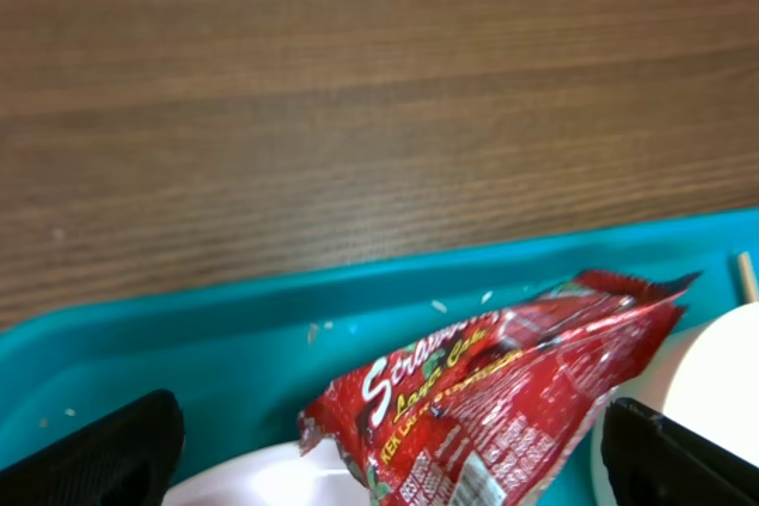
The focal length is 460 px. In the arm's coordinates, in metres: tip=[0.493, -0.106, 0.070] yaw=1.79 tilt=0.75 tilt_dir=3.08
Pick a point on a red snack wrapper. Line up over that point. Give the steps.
Red snack wrapper: at (457, 420)
Going straight down, the gripper lands at: (366, 407)
Offset right in the picture ~ 0.026 m
Offset up in the picture ~ -0.005 m
Picture right, in the arm's axes = (cos(yaw), sin(yaw)) = (cos(1.79), sin(1.79)) = (-0.217, 0.976)
Picture up, in the arm's axes = (-sin(yaw), cos(yaw)) = (-0.976, -0.217)
Move = offset right * picture right + offset up * picture up = 0.026 * (-0.217, 0.976) + (-0.005) * (-0.976, -0.217) = (-0.001, 0.026) m
Target = tip + move = (0.493, -0.106) + (-0.001, 0.026) = (0.492, -0.080) m
Length of the move = sqrt((-0.001)**2 + 0.026**2) = 0.026 m
Lined up already (within 0.02 m)? 0.026 >= 0.02, so no
